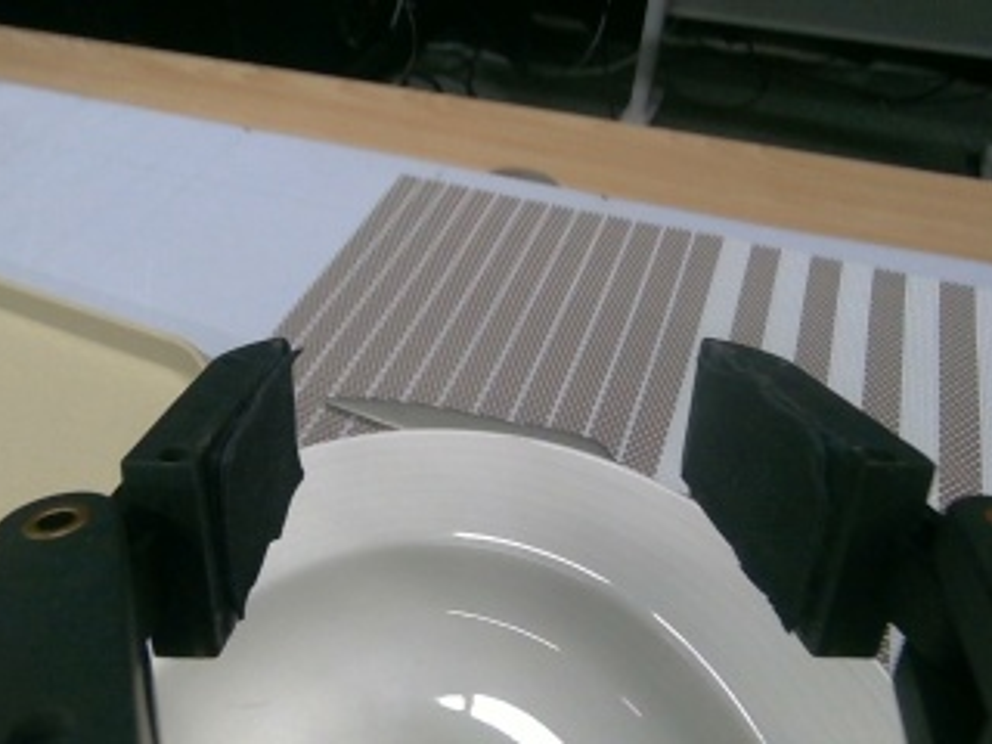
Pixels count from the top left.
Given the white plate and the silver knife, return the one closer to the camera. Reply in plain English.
The white plate is the nearer one.
